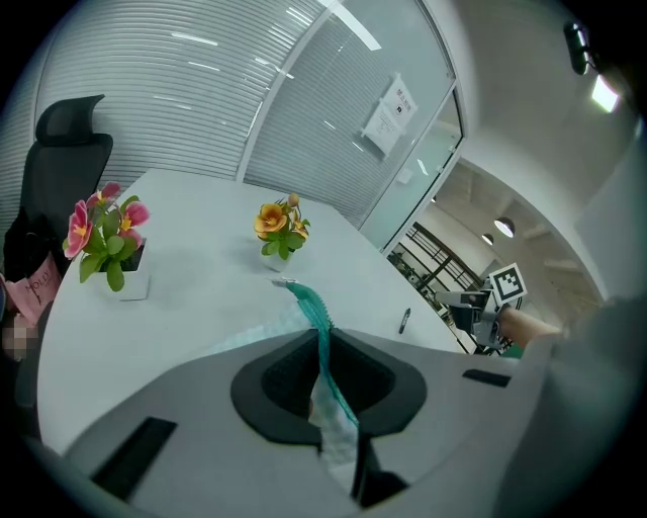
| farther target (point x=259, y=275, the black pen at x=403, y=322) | black pen at x=403, y=322 |
